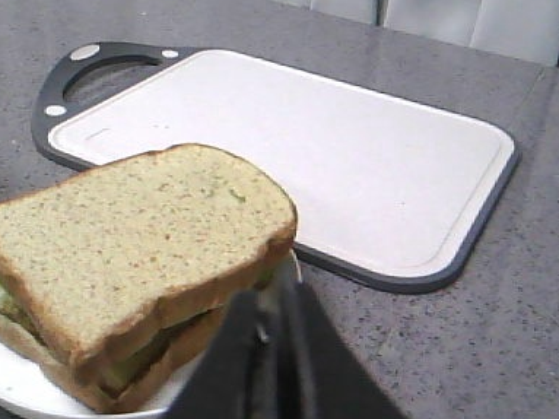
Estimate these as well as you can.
| the spot at (194, 351)-to-spot at (372, 238) depth gap | 91 millimeters |
| distance from camera to the spot at (386, 164) | 525 millimeters |
| the spot at (543, 340) distance from viewpoint | 396 millimeters |
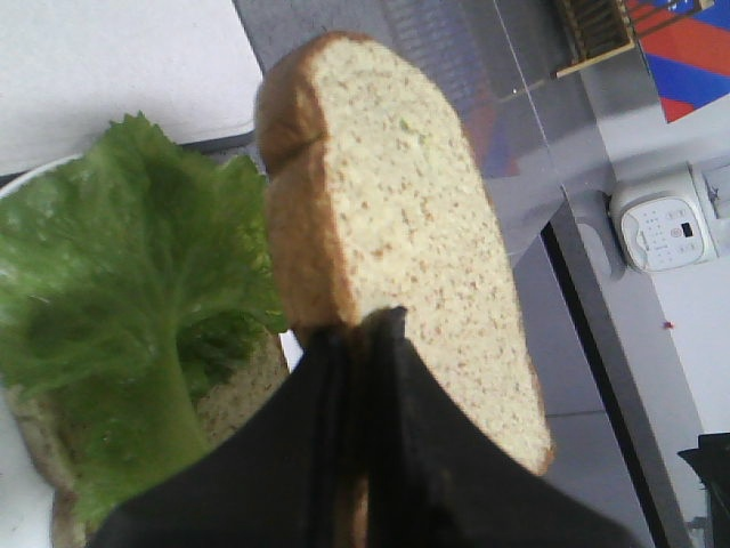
| the spot at (454, 179)-to-spot at (70, 89) depth gap | 44 millimeters |
| distance from camera to the spot at (315, 316) | 127 millimeters |
| the spot at (98, 359) distance from viewpoint | 178 millimeters |
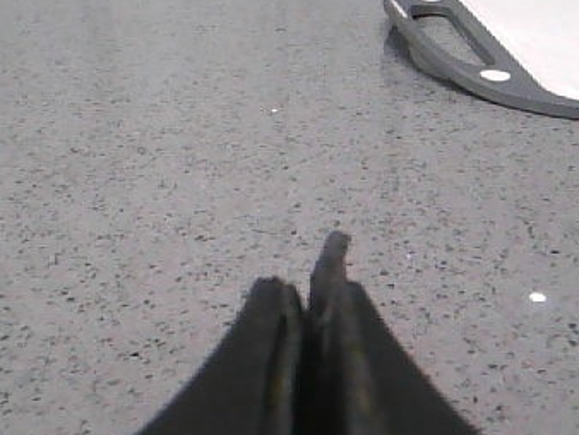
| the spot at (355, 220)-to-spot at (93, 86) depth gap | 128 millimeters |
| distance from camera to the spot at (238, 278) | 277 millimeters |
| the spot at (449, 52) distance from viewpoint | 465 millimeters |
